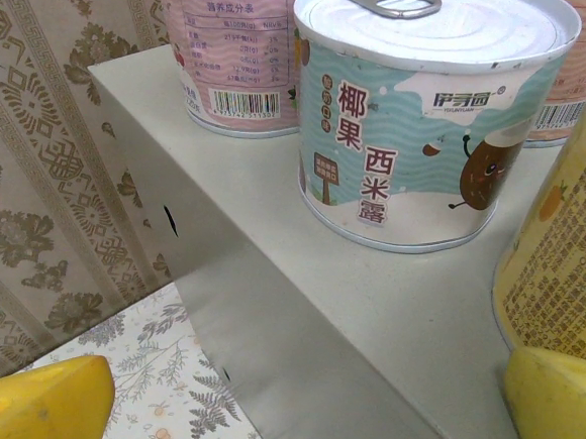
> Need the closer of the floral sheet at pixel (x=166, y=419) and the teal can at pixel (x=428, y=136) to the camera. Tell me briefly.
Going with the teal can.
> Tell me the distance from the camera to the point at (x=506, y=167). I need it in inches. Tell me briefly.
About 4.3 inches from the camera.
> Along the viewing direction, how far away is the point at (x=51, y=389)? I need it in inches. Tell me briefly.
Looks like 2.9 inches.
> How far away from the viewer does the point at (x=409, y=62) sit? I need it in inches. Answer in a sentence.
The point at (x=409, y=62) sits about 3.4 inches away.
